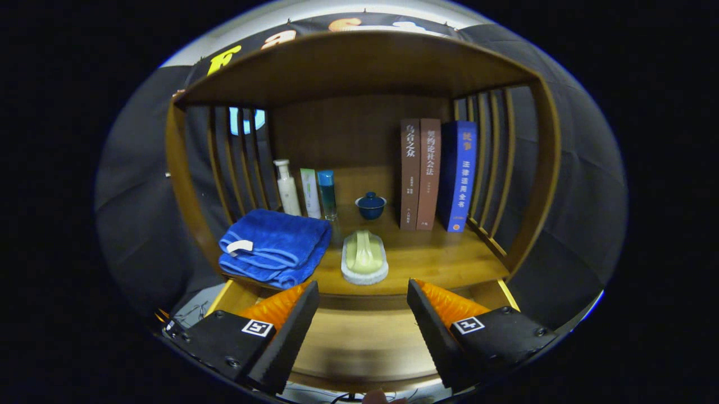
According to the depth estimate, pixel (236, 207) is 0.351 metres from the camera.
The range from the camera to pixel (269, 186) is 0.488 metres.
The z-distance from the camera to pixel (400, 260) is 0.308 metres.
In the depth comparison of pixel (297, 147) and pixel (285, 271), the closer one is pixel (285, 271).
